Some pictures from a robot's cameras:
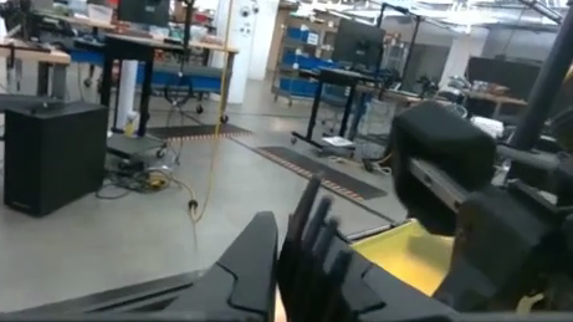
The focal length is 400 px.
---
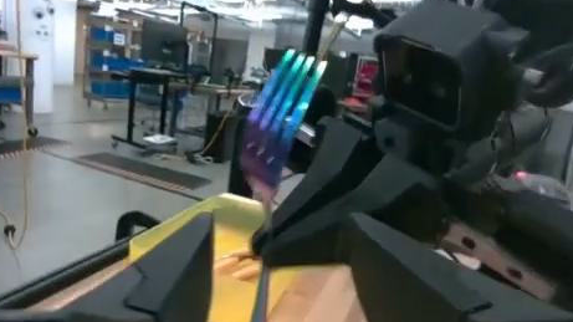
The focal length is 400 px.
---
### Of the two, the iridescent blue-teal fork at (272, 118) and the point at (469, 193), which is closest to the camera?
iridescent blue-teal fork at (272, 118)

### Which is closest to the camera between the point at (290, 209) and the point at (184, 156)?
point at (290, 209)

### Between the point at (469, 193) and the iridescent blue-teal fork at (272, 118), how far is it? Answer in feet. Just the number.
0.3

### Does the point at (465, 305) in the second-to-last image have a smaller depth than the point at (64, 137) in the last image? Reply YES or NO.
YES

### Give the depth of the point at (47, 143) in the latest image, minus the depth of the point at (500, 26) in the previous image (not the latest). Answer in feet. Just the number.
-2.7

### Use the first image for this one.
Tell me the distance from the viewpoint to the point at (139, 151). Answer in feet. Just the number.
10.2

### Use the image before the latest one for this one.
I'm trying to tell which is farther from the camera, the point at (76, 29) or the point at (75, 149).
point at (76, 29)

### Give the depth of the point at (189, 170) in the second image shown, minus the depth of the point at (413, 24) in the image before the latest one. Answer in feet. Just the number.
-3.9

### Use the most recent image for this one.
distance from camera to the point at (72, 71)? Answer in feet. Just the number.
18.1

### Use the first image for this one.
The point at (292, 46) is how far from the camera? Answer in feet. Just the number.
19.2

